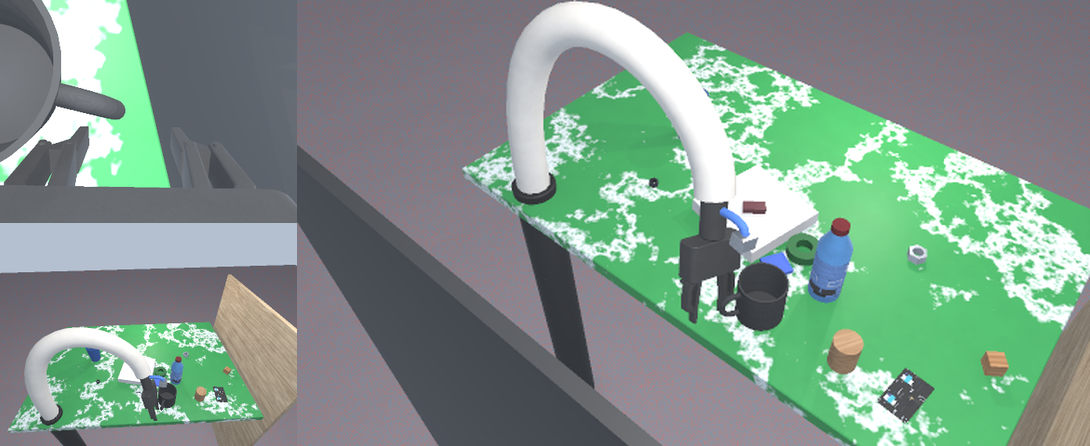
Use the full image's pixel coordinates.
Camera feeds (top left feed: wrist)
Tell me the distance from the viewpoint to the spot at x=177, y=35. 70 cm.
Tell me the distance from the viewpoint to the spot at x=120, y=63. 18 cm.
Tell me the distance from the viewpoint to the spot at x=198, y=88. 67 cm.
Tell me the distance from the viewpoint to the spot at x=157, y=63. 86 cm.
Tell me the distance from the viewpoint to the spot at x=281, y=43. 41 cm.
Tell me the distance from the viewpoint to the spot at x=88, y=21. 17 cm.
